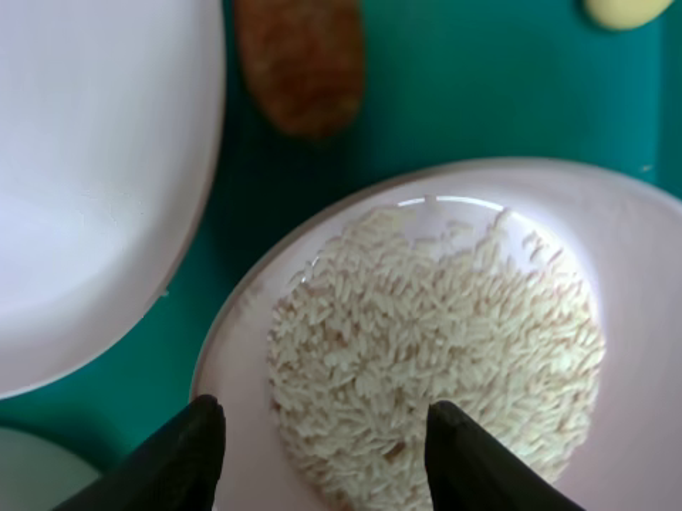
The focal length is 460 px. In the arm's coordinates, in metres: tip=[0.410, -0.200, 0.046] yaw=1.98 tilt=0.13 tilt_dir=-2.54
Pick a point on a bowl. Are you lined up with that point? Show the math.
Bowl: pixel (49, 100)
Spot straight below the gripper: (327, 317)
Offset right in the picture: about -0.071 m
Offset up in the picture: about 0.061 m
Picture right, in the arm's axes = (cos(yaw), sin(yaw)) = (cos(1.98), sin(1.98)) = (-0.398, 0.917)
Picture up, in the arm's axes = (-sin(yaw), cos(yaw)) = (-0.917, -0.398)
Move = offset right * picture right + offset up * picture up = -0.071 * (-0.398, 0.917) + 0.061 * (-0.917, -0.398) = (-0.028, -0.089) m
Target = tip + move = (0.410, -0.200) + (-0.028, -0.089) = (0.382, -0.289) m
Distance to move = sqrt((-0.028)^2 + (-0.089)^2) = 0.093 m
Lined up (within 0.02 m)? 0.093 >= 0.02, so no
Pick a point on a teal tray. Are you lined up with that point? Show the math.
Teal tray: pixel (503, 80)
Spot straight below the gripper: (327, 317)
Offset right in the picture: about 0.042 m
Offset up in the picture: about 0.068 m
Picture right, in the arm's axes = (cos(yaw), sin(yaw)) = (cos(1.98), sin(1.98)) = (-0.398, 0.917)
Picture up, in the arm's axes = (-sin(yaw), cos(yaw)) = (-0.917, -0.398)
Move = offset right * picture right + offset up * picture up = 0.042 * (-0.398, 0.917) + 0.068 * (-0.917, -0.398) = (-0.079, 0.011) m
Target = tip + move = (0.410, -0.200) + (-0.079, 0.011) = (0.331, -0.189) m
Distance to move = sqrt((-0.079)^2 + 0.011^2) = 0.080 m
Lined up (within 0.02 m)? 0.080 >= 0.02, so no
